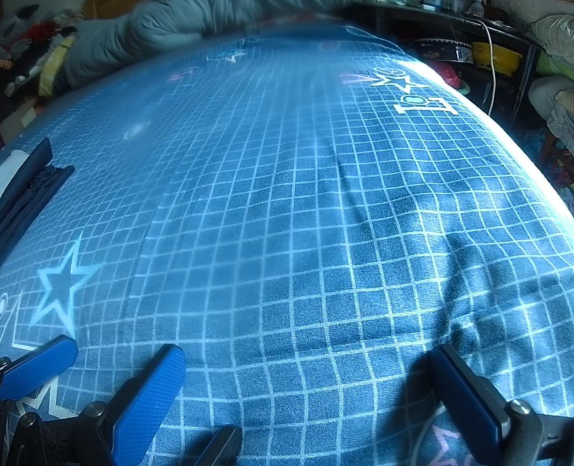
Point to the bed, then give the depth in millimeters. (311, 234), 148 mm
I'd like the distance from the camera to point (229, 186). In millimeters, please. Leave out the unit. 195
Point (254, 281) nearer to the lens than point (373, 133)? yes
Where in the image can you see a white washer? not visible
